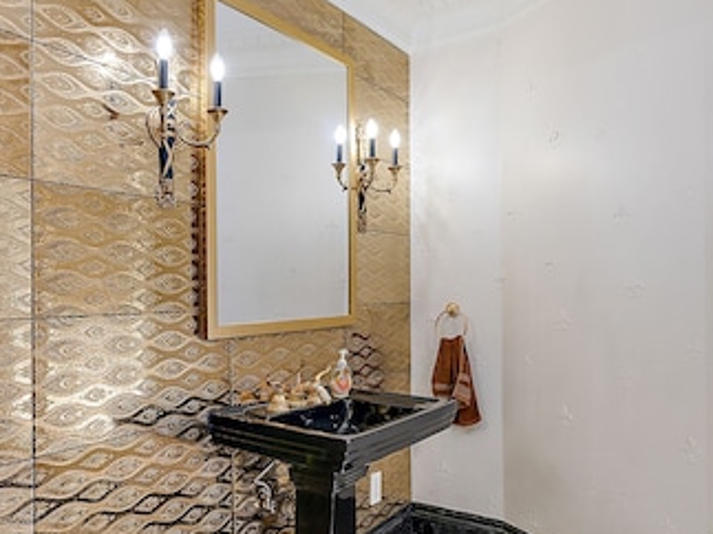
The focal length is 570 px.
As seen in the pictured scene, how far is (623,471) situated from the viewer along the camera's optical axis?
7.24ft

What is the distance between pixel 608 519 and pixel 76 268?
2145 mm

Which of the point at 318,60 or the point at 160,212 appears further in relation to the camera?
the point at 318,60

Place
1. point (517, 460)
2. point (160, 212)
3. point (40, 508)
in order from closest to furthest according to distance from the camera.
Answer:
point (40, 508) → point (160, 212) → point (517, 460)

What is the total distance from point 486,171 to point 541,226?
17.1 inches

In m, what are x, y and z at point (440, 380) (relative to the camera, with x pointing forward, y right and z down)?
(2.81, 0.40, 0.57)

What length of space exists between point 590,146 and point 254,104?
1356 mm

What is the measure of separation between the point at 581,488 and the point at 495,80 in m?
1.90

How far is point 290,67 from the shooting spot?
7.50 ft

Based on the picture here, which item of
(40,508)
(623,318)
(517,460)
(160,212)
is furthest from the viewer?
(517,460)

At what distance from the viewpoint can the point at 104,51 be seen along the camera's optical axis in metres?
1.64

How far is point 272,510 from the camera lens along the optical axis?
208 centimetres

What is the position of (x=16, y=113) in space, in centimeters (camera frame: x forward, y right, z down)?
(143, -87, -39)

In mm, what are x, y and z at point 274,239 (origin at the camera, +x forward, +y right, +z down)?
(2199, -322, -102)

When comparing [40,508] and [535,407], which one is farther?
[535,407]

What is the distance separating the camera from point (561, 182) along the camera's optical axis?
8.21ft

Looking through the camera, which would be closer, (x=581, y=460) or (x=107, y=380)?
(x=107, y=380)

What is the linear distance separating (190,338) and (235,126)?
77 centimetres

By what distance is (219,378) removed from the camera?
1946 millimetres

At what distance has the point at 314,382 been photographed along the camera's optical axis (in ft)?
7.35

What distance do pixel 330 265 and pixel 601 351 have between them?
116 cm

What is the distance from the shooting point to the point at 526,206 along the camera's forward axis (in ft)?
8.75

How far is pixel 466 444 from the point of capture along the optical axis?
9.33 feet
